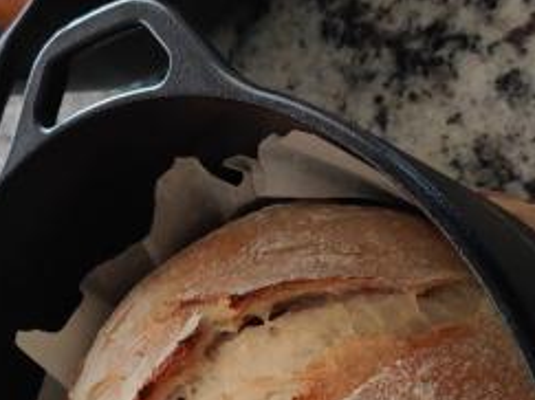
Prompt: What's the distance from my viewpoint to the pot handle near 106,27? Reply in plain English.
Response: Maybe 78.1 cm.

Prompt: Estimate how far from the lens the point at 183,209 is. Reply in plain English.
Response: Close to 89.8 cm.

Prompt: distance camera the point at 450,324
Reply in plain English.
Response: I'd estimate 78.6 cm.

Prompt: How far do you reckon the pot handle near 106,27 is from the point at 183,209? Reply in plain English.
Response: That's roughly 14.1 cm.

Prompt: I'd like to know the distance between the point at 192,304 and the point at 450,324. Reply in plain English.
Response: They're about 11.8 cm apart.

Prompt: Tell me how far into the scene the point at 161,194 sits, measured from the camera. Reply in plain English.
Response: Estimated at 89.1 cm.

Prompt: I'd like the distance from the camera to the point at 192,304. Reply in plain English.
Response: Close to 83.4 cm.

